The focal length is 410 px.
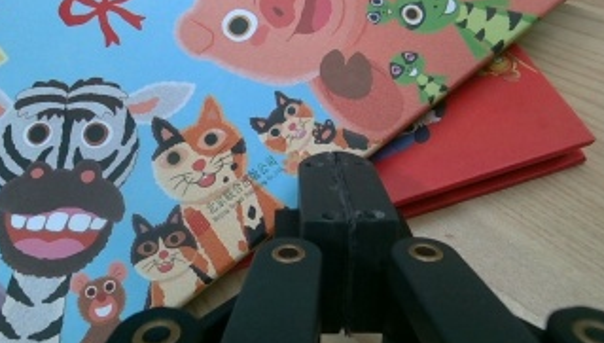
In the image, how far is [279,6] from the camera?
0.332ft

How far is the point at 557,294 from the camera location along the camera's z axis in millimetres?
98

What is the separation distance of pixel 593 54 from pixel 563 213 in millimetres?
59

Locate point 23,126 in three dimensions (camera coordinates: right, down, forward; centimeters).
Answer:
(-8.0, -1.3, 11.7)

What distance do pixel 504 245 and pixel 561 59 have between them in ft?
0.224

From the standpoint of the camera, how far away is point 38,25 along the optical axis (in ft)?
0.399

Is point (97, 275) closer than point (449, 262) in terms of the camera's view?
No

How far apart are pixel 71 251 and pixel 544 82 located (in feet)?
0.430

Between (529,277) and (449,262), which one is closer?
(449,262)

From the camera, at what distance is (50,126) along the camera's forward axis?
0.381ft

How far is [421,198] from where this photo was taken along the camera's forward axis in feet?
0.362

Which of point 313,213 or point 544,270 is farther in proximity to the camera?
point 544,270

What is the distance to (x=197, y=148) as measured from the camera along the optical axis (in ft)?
0.313

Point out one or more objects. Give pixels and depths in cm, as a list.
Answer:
- red book (502, 139): 11.0 cm

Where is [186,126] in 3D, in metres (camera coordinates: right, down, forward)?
(-0.027, -0.011, 0.096)

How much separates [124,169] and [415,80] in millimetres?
80

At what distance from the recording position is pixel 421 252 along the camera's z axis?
0.070 m

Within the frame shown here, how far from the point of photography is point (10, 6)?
12.4cm
